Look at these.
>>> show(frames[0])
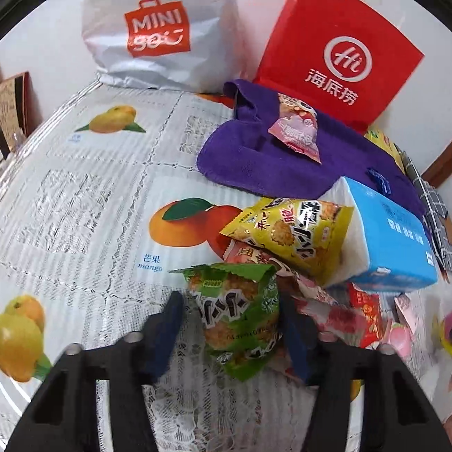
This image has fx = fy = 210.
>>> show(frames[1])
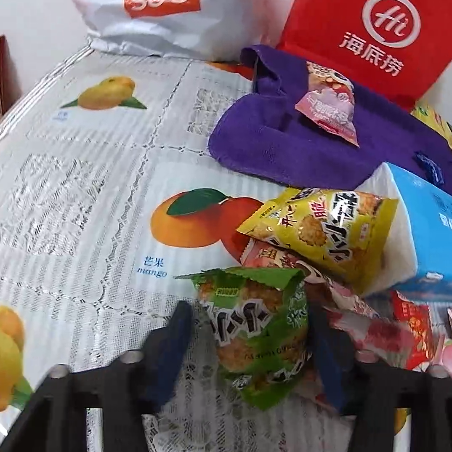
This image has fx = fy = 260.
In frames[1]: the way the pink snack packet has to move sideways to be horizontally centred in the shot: left.
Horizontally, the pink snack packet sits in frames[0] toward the right.
